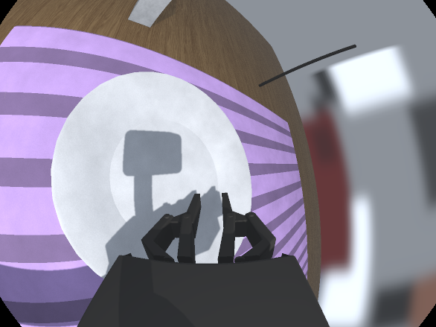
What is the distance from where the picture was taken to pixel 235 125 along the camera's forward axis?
0.263 metres

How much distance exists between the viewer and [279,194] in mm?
336

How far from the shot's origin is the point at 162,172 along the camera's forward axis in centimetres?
14.7

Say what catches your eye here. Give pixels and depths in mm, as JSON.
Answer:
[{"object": "plate", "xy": [145, 167], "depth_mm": 135}]

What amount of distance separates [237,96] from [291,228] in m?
0.344

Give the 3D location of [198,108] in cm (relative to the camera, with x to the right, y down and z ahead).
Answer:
(-2.4, -6.5, 18.6)

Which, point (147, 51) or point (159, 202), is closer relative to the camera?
point (159, 202)

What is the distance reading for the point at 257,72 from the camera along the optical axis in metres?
2.252

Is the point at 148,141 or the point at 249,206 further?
the point at 249,206

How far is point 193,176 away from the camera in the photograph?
0.173 metres

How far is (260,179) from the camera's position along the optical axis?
286 mm

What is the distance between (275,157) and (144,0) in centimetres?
130.5

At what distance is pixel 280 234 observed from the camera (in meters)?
0.306

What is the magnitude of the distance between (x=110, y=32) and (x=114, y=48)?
105.3 centimetres

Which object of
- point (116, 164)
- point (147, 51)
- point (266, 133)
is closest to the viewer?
point (116, 164)

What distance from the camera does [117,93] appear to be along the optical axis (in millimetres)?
111

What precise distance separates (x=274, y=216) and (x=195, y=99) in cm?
25.9

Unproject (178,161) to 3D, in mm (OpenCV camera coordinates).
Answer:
(-41, -2, 163)
